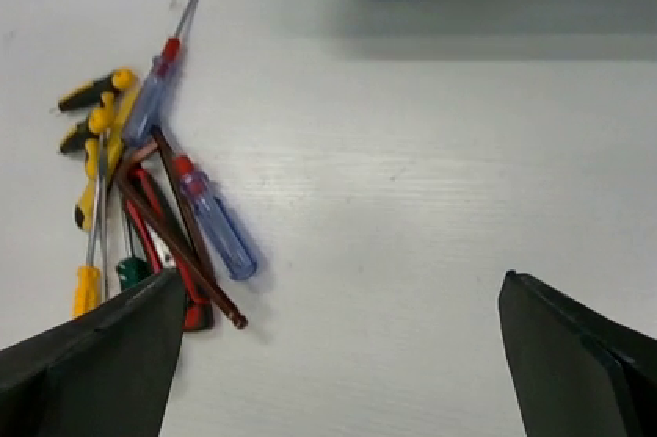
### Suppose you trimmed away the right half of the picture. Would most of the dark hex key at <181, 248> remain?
yes

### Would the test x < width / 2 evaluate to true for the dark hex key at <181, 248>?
yes

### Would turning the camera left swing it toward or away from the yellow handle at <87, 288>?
toward

